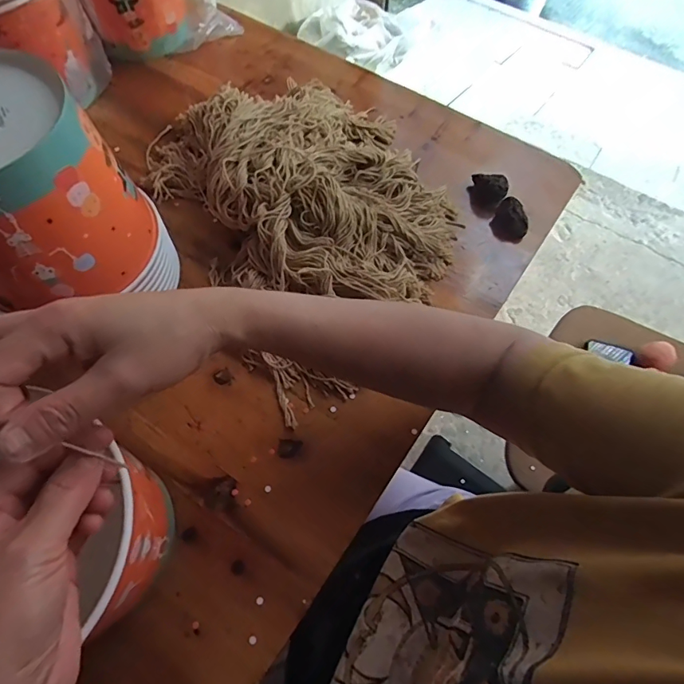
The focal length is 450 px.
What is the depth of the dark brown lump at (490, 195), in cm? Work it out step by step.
Endpoints: (487, 173), (487, 218)
Physical size: about 5.1 cm
Size in pixels = 218 - 173 = 45 px
Distance = focal length * physical size / size in pixels = 450 * 5.1 / 45 = 51.0 cm
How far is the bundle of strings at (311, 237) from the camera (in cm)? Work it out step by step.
Endpoints: (189, 107), (354, 396)
Physical size: about 35.3 cm
Size in pixels = sqrt((354 - 189)^2 + (396 - 107)^2) = 333 px
Distance = focal length * physical size / size in pixels = 450 * 35.3 / 333 = 47.7 cm
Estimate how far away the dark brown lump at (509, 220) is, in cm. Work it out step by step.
Endpoints: (511, 196), (511, 243)
Physical size: about 5.2 cm
Size in pixels = 243 - 196 = 47 px
Distance = focal length * physical size / size in pixels = 450 * 5.2 / 47 = 49.8 cm
